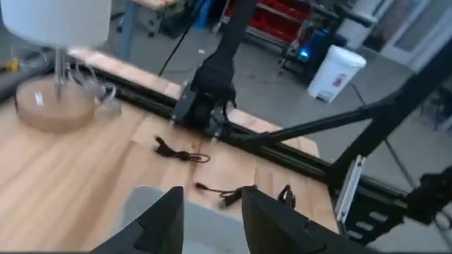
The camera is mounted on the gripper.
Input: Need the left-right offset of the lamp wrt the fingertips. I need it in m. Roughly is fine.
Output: Left 0.20 meters
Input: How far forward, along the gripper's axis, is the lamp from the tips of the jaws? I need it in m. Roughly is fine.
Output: ~0.33 meters
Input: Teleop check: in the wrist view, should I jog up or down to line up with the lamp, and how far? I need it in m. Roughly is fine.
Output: Up 0.10 meters
